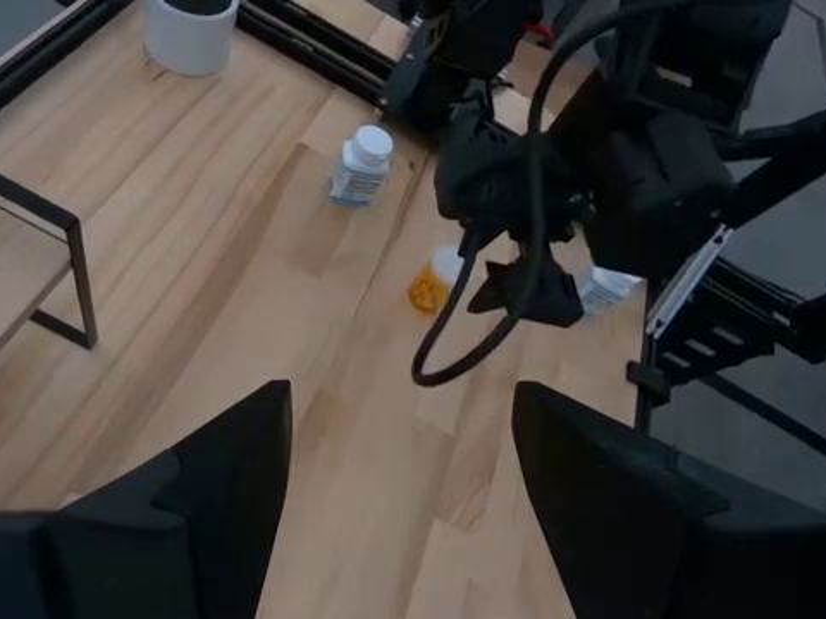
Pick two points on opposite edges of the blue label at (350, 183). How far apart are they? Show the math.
Actual size ≈ 5.0 cm
Edge pixels: (333, 176), (375, 195)
Size in the image = sqrt((375 - 333)^2 + (195 - 176)^2) = 46 px
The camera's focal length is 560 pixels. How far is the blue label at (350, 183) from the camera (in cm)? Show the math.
Distance from the camera = focal length * actual size / size in the image = 560 * 5.0 / 46 = 60.9 cm
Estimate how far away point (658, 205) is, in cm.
28.9
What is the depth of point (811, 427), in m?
2.109
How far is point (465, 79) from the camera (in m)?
0.659
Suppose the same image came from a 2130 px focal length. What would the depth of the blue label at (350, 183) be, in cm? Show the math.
Distance from the camera = focal length * actual size / size in the image = 2130 * 5.0 / 46 = 231.5 cm
